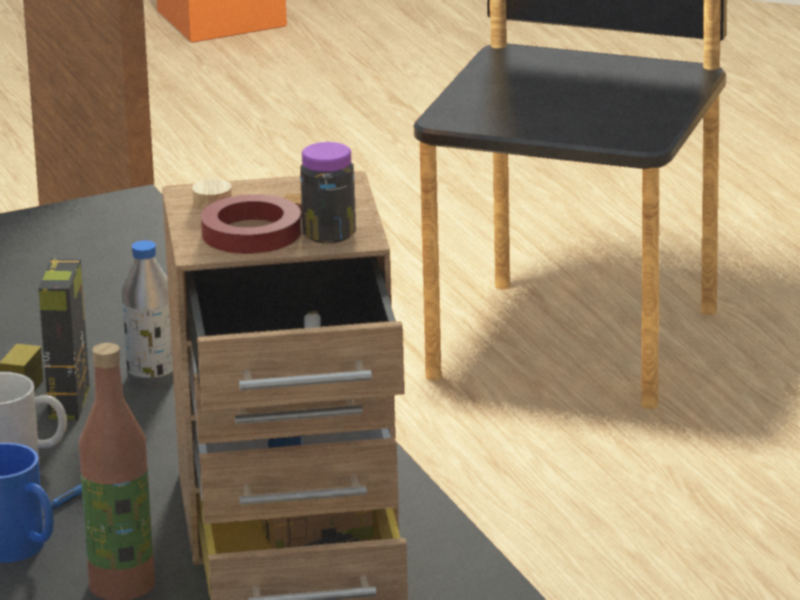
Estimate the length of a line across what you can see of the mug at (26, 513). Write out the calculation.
True span ≈ 12.9 cm
Endpoints: (26, 557), (27, 447)
Span in pixels = √((27 − 26)² + (557 − 447)²) = 110 px
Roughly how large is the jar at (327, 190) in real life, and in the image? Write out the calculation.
True span ≈ 11.4 cm
Endpoints: (326, 142), (329, 243)
Span in pixels = √((329 − 326)² + (243 − 142)²) = 101 px
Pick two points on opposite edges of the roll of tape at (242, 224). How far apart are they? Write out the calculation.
True span ≈ 11.2 cm
Endpoints: (201, 224), (300, 224)
Span in pixels = 300 − 201 = 99 px
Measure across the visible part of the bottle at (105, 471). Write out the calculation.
True span ≈ 7.4 cm
Endpoints: (81, 473), (147, 469)
Span in pixels = √((147 − 81)² + (473 − 469)²) = 66 px
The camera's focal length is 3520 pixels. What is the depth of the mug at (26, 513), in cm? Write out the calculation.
Depth = focal length × true span ÷ span in pixels = 3520 × 12.9 ÷ 110 = 412.8 cm
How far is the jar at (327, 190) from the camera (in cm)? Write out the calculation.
Depth = focal length × true span ÷ span in pixels = 3520 × 11.4 ÷ 101 = 397.3 cm
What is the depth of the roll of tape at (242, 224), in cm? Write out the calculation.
Depth = focal length × true span ÷ span in pixels = 3520 × 11.2 ÷ 99 = 398.2 cm
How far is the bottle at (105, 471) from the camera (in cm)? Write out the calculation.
Depth = focal length × true span ÷ span in pixels = 3520 × 7.4 ÷ 66 = 394.7 cm
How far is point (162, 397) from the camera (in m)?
4.49
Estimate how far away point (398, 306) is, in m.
6.23
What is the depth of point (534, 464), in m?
5.67
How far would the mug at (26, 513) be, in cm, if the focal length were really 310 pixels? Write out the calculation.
Depth = focal length × true span ÷ span in pixels = 310 × 12.9 ÷ 110 = 36.4 cm
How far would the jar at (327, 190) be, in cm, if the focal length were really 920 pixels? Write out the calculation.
Depth = focal length × true span ÷ span in pixels = 920 × 11.4 ÷ 101 = 103.8 cm
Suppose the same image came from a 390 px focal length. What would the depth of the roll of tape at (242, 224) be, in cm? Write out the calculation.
Depth = focal length × true span ÷ span in pixels = 390 × 11.2 ÷ 99 = 44.1 cm
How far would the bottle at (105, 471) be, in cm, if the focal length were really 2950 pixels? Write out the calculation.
Depth = focal length × true span ÷ span in pixels = 2950 × 7.4 ÷ 66 = 330.8 cm
